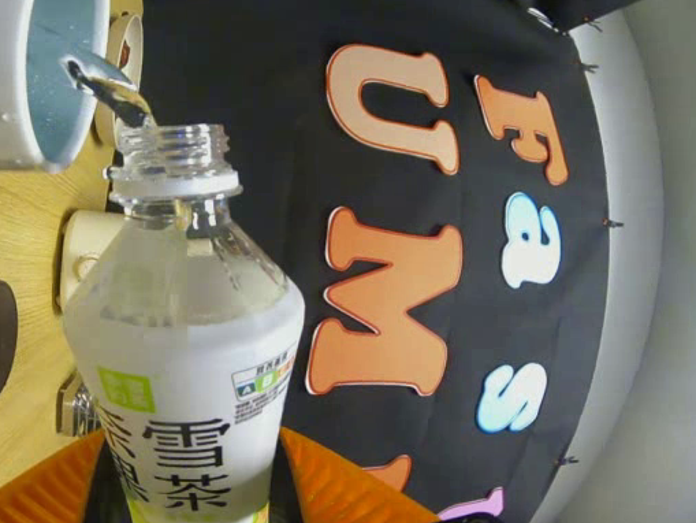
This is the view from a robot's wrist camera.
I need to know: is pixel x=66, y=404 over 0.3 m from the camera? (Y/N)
Y
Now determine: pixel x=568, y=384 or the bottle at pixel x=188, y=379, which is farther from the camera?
As for pixel x=568, y=384 and the bottle at pixel x=188, y=379, the farther away is pixel x=568, y=384.
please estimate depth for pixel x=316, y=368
Pixel x=316, y=368 appears at a camera distance of 0.748 m.
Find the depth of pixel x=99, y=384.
The distance between the lens and pixel x=99, y=384 is 0.085 m.
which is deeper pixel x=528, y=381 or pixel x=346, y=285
Comparing pixel x=528, y=381 with pixel x=346, y=285, the object at greater depth is pixel x=528, y=381.
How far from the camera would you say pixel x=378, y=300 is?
In this image, the depth of pixel x=378, y=300 is roughly 0.797 m.
